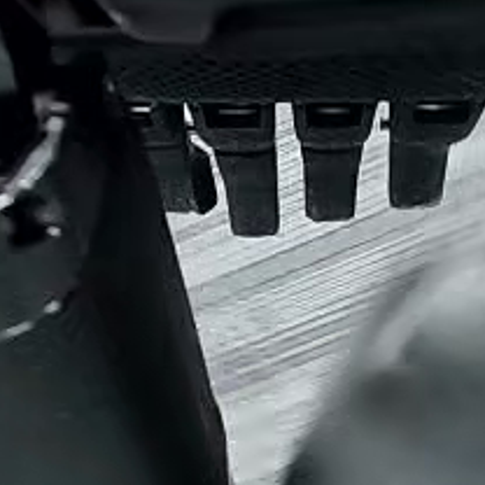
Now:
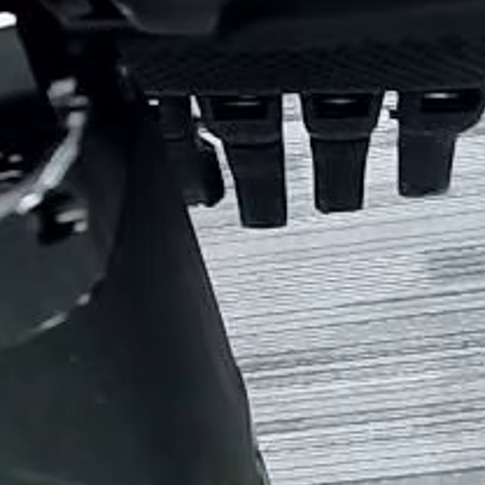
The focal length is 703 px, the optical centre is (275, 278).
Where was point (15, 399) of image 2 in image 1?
on the gripper
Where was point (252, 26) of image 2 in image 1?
on the gripper
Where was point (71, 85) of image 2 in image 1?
on the gripper
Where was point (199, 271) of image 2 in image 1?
on the gripper
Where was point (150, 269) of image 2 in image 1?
on the gripper
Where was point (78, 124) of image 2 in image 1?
on the gripper
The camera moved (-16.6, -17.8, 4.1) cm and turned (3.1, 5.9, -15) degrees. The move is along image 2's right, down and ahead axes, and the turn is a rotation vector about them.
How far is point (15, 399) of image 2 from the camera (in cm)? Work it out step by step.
Match in image 1: it moves with the camera, so can't triangulate
Depth by eye ~ 7.6 cm
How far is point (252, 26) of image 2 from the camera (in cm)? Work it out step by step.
Match in image 1: it moves with the camera, so can't triangulate
Depth by eye ~ 6.3 cm
